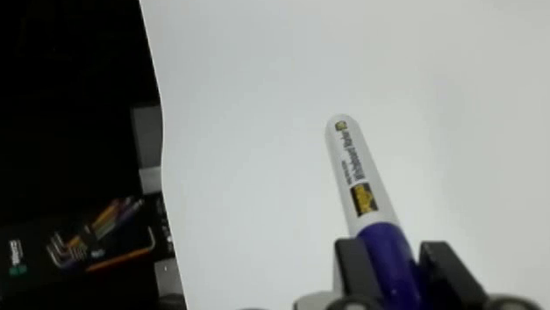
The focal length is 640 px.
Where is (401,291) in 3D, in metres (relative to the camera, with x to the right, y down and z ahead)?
(0.032, 0.034, 0.160)

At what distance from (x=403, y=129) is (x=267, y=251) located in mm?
167

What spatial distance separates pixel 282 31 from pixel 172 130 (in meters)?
0.162

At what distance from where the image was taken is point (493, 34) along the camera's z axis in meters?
0.362

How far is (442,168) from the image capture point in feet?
1.286

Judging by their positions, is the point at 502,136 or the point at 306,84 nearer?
the point at 502,136

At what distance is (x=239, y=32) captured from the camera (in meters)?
0.510

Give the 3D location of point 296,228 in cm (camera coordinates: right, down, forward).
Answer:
(1.6, 5.7, 49.0)

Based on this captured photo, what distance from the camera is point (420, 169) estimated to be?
403 millimetres

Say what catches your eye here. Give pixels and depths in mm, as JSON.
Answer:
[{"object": "tool packet", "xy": [86, 244], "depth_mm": 852}, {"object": "marker", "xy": [356, 174], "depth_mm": 210}]

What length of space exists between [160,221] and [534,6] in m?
0.663

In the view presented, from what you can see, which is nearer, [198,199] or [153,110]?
[198,199]

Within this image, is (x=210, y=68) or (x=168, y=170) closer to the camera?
(x=210, y=68)

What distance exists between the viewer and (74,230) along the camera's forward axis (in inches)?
33.21

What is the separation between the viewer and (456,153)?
0.384 meters

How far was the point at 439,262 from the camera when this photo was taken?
15.7 cm

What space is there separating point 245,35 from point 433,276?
37.6 cm

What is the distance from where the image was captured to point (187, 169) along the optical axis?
581 mm
